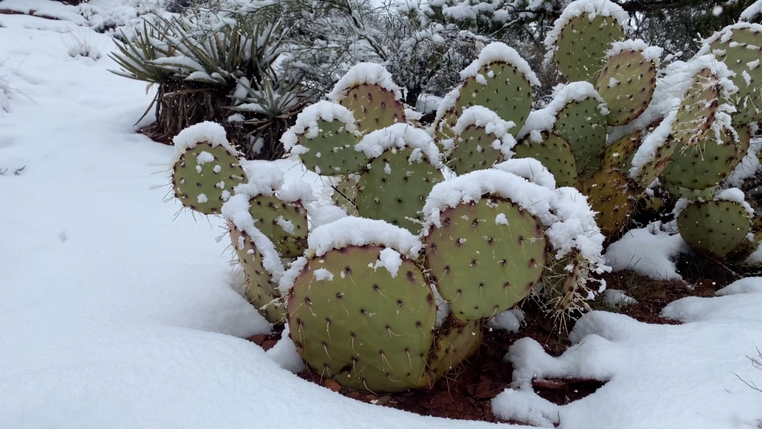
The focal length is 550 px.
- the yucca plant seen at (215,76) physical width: 2.0ft
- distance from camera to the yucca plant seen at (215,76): 5.6ft
